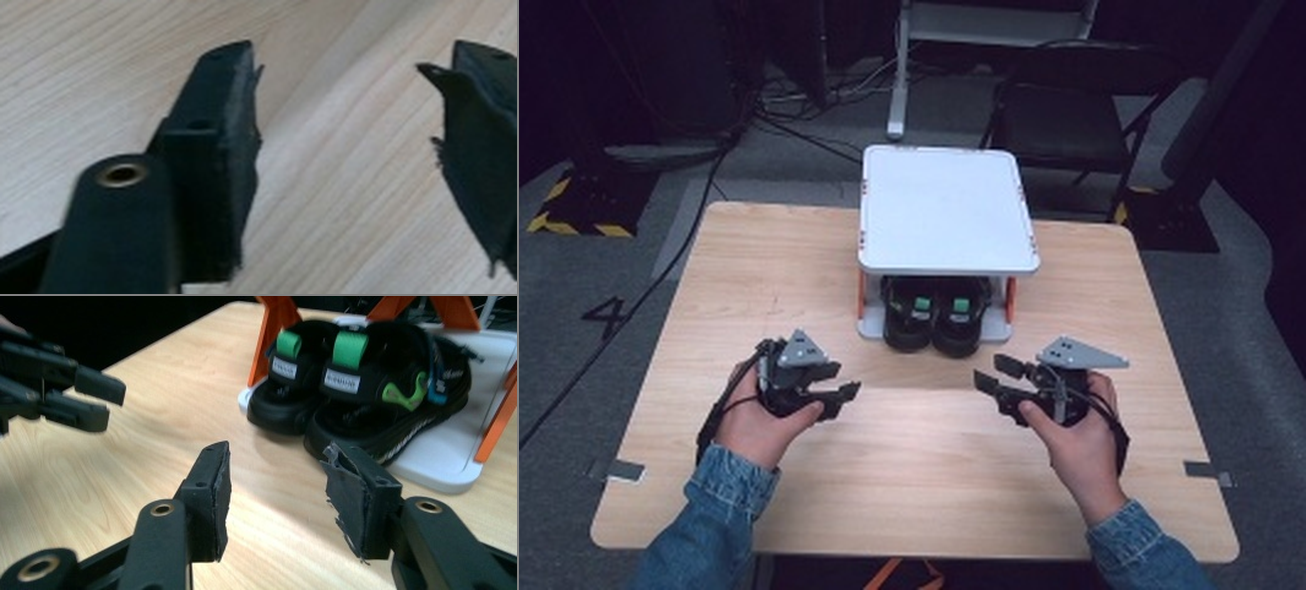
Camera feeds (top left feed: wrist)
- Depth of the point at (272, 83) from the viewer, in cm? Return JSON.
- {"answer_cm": 19.7}
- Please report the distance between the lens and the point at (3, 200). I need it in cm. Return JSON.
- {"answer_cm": 17.7}
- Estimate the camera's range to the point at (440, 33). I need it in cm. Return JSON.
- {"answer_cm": 20.7}
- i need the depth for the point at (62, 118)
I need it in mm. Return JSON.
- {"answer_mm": 190}
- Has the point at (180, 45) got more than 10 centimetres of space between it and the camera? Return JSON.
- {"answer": true}
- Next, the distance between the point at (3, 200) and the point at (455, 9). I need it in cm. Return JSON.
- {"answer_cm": 18.0}
